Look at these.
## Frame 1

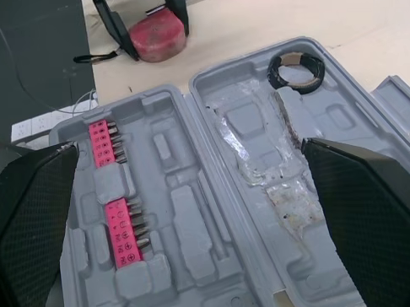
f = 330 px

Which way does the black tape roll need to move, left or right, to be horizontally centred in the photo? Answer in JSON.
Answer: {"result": "left"}
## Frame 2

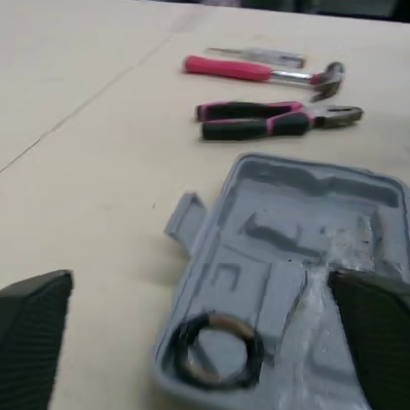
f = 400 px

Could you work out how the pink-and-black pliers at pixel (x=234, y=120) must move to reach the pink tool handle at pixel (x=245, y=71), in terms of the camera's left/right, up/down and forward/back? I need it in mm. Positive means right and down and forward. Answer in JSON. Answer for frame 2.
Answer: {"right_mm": 27, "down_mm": -84, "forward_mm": 90}
